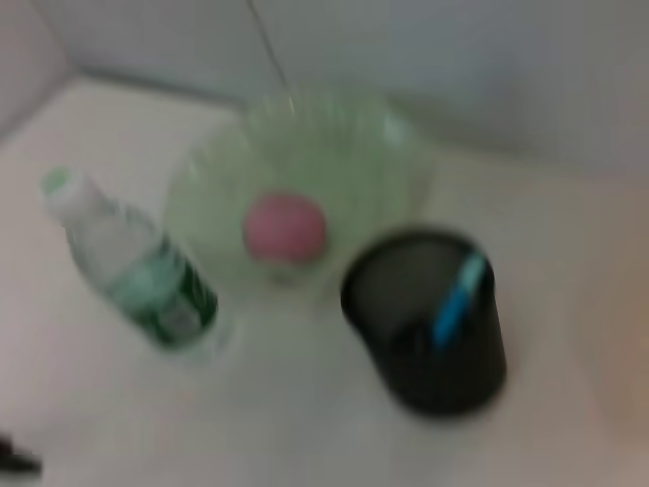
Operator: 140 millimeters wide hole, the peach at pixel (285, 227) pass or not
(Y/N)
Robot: Y.
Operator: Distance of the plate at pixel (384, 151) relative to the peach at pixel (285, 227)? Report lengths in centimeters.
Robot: 11.2 centimeters.
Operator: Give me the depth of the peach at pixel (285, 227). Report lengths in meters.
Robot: 0.458 meters.
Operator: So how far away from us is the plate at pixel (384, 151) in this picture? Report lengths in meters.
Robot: 0.507 meters.
